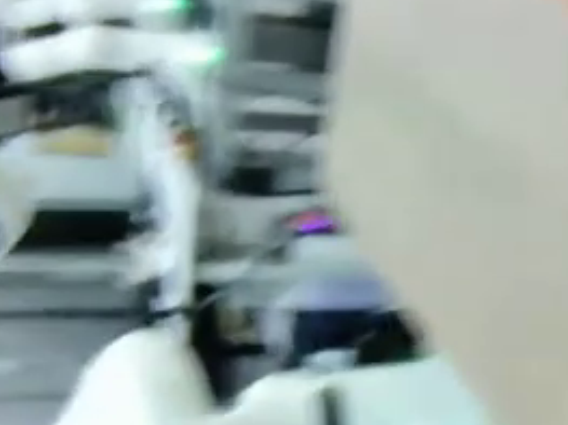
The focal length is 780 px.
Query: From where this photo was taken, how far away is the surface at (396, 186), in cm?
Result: 68.4 centimeters.
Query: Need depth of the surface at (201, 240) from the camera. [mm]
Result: 2328 millimeters.
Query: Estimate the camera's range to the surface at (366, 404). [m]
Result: 0.742 meters.
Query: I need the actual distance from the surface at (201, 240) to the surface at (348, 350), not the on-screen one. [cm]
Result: 54.9 centimeters.
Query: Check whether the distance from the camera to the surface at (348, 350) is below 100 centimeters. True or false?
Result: False.
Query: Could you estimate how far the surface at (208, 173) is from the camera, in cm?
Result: 219.2 centimeters.
